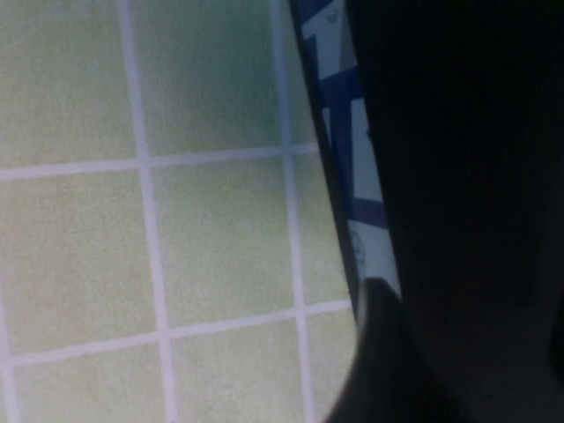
[request] Tell me the distance from the camera to the surface at (77, 245). [millimetres] No need to be exact. Return JSON.
[reply] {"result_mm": 143}
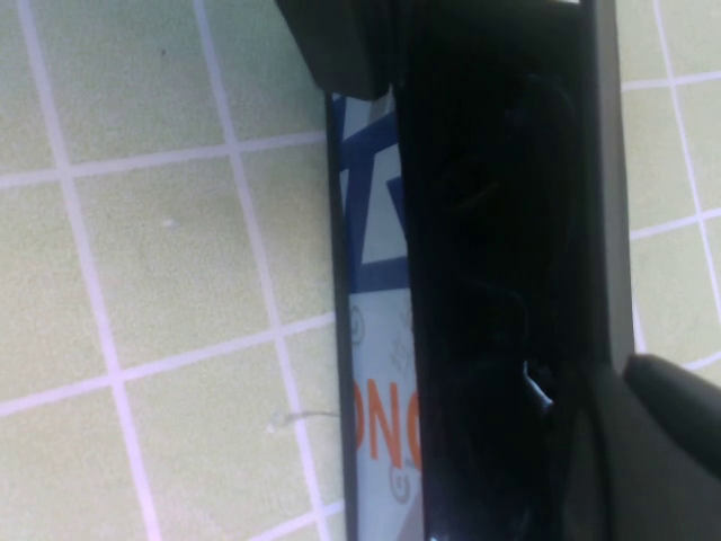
[request] Tell me the distance from the camera to the white strip at pixel (377, 281). [millimetres] No need to be exact. Return JSON.
[reply] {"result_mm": 156}
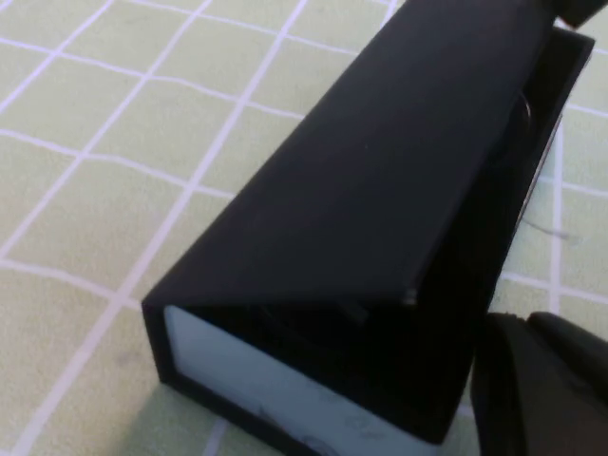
[request] Tell me the distance from the camera to the surface at (18, 154). [millimetres] No need to be exact. Return JSON.
[reply] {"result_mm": 194}
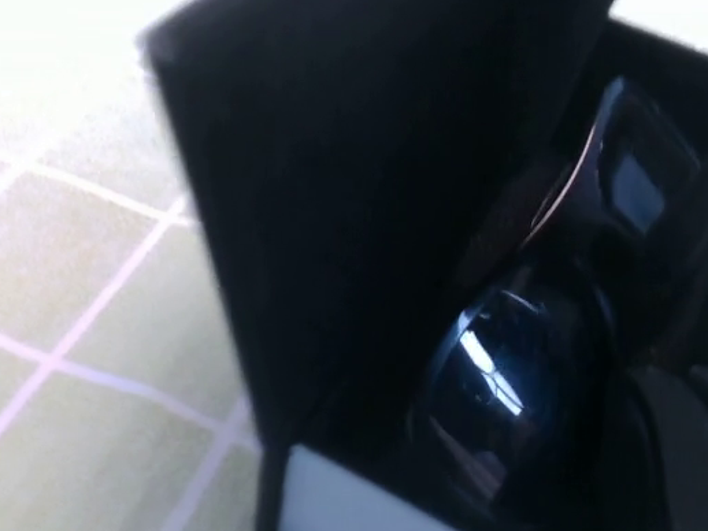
[request] Tell me the distance from the camera to the surface at (212, 527). [millimetres] No need to be exact. Return JSON.
[reply] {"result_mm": 152}
